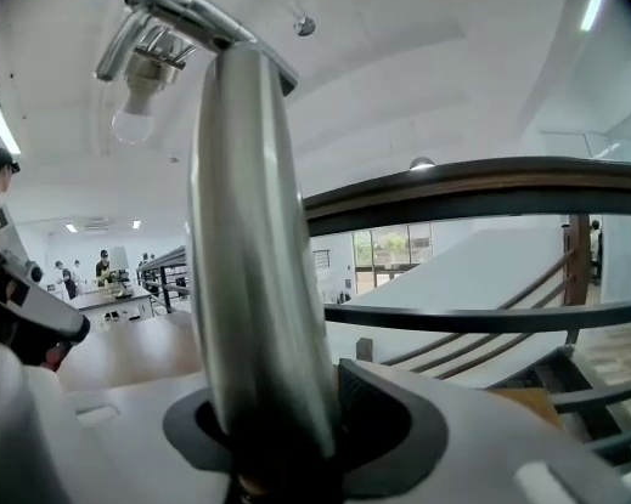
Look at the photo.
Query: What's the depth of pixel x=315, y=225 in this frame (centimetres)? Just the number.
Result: 33.5
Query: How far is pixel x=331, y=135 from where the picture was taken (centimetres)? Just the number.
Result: 365.2
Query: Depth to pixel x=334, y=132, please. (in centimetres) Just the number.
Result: 358.0
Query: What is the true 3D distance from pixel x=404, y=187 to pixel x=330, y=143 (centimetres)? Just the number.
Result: 437.2
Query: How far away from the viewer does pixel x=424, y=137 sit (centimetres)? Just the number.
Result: 329.8
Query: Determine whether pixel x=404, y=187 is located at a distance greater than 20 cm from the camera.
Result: Yes.
